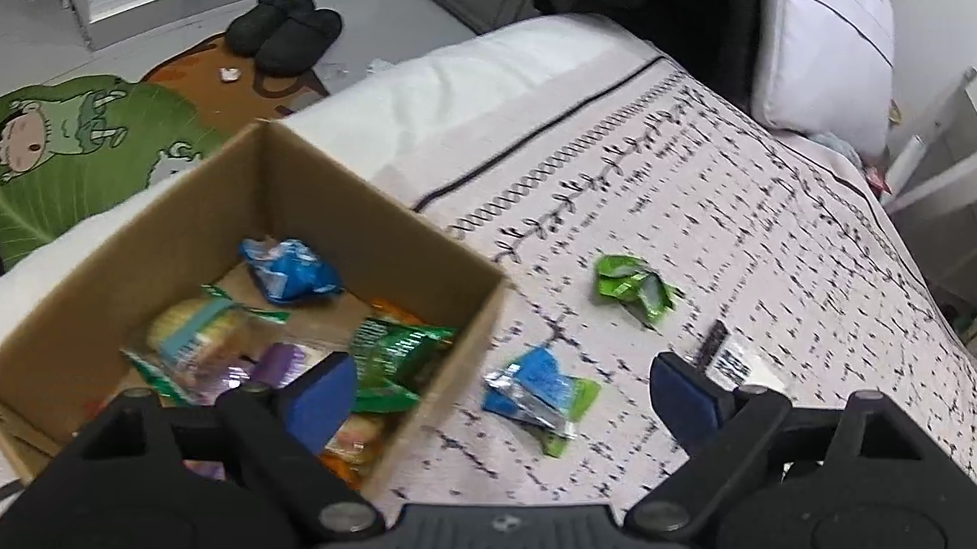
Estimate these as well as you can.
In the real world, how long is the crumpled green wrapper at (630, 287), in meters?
That's around 0.061 meters.

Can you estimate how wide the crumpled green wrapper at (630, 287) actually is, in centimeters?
Approximately 3.1 centimeters.

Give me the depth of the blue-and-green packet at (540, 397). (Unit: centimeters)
Its depth is about 27.0 centimeters.

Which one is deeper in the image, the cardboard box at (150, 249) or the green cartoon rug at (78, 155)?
The green cartoon rug is further.

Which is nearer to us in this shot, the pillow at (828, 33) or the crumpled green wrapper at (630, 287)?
The crumpled green wrapper.

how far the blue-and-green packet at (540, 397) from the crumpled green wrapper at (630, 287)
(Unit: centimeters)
It's about 10.4 centimeters.

